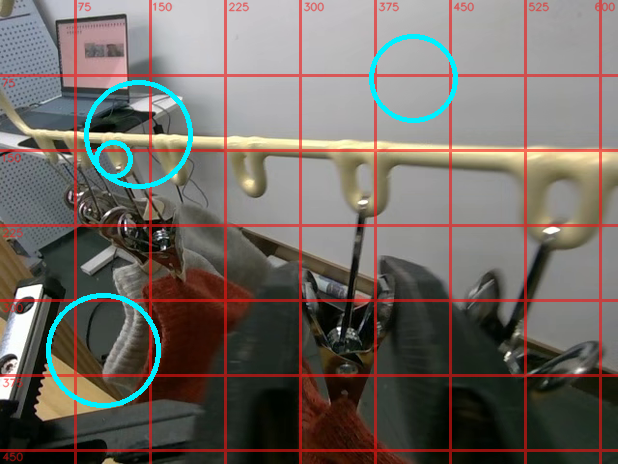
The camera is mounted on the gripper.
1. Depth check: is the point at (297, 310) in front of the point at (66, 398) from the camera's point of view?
Yes.
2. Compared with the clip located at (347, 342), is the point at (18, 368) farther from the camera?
Yes.
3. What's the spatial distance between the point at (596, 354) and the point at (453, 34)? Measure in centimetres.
69.0 centimetres.
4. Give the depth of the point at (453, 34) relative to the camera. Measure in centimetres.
69.7 centimetres.
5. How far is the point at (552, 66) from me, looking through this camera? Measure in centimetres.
64.3 centimetres.
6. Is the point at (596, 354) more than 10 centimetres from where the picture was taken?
Yes.
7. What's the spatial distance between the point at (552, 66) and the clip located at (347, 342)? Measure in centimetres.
75.7 centimetres.
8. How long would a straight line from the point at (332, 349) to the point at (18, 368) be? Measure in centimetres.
10.2 centimetres.
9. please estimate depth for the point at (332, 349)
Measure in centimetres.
9.7 centimetres.
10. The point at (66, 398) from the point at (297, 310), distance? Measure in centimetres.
37.7 centimetres.
